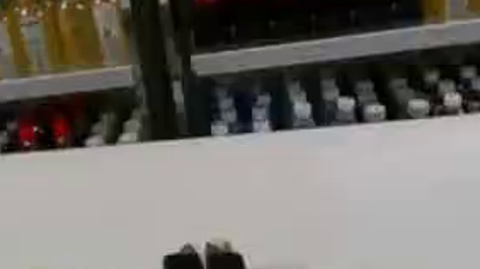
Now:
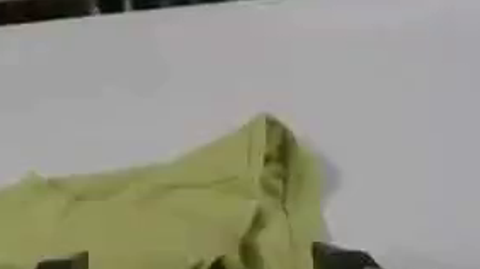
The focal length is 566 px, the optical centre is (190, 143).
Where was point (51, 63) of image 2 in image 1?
[71, 214]
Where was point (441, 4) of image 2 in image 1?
out of view
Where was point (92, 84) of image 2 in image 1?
[114, 254]
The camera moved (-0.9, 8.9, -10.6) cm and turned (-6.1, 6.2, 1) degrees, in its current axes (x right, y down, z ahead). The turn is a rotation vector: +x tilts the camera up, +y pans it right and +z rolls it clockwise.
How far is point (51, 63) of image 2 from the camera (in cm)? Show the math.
Match in image 1: (71, 214)
Lens distortion: small
With the camera's turn undone = (71, 214) rotated by (6.1, -6.2, -1) degrees = (7, 157)
Disparity in y = 157 - 63 = 94 px
Pixels from centre = 157 - 143 = 14 px
Depth = (focal length * move down - pixels from centre * move ahead) / disparity = (566 * 8.9 - 14 * (-10.6)) / 94 = (5037.4 - (-148.4)) / 94 = 5185.8 / 94 = 55.2 cm
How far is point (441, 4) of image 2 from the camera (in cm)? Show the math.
Match in image 1: out of view, so can't triangulate
Depth: about 57.4 cm
